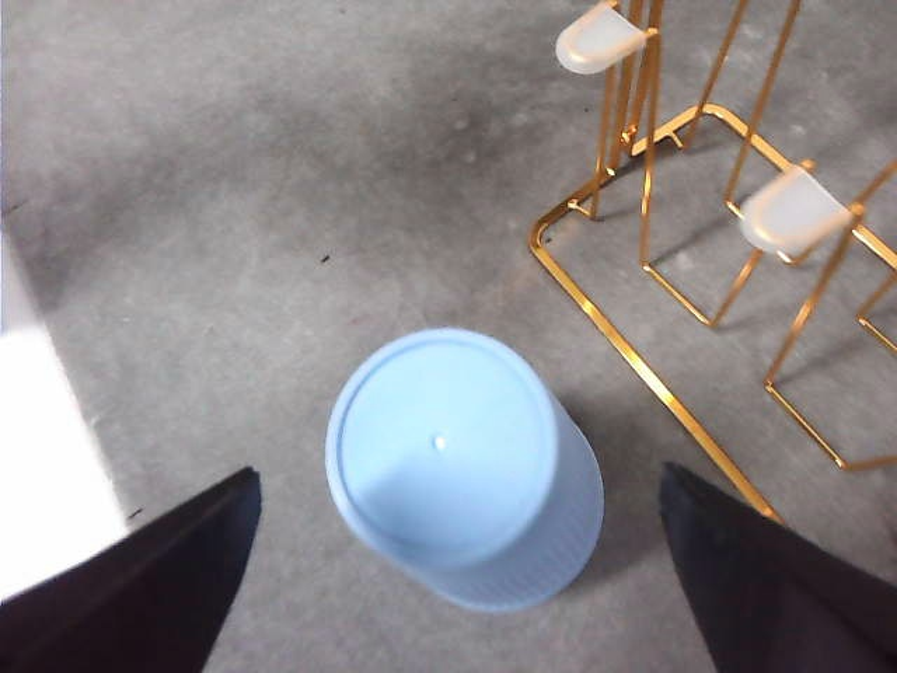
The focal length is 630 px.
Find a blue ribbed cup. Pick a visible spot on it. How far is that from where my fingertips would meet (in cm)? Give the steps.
Where the fingertips would meet: at (464, 486), depth ≈ 12.3 cm
Blue ribbed cup: at (466, 477), depth ≈ 16.1 cm
Ahead = object depth − fingertip depth = 16.1 − 12.3 = 3.8 cm
Right of the fingertips ≈ 0.1 cm
Down from the fingertips ≈ 0.7 cm
Total distance = √(ahead² + right² + down²) = √(3.8² + 0.1² + 0.7²) = 3.9 cm
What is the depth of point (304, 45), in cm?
40.4
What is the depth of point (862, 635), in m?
0.069
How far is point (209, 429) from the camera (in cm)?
32.0
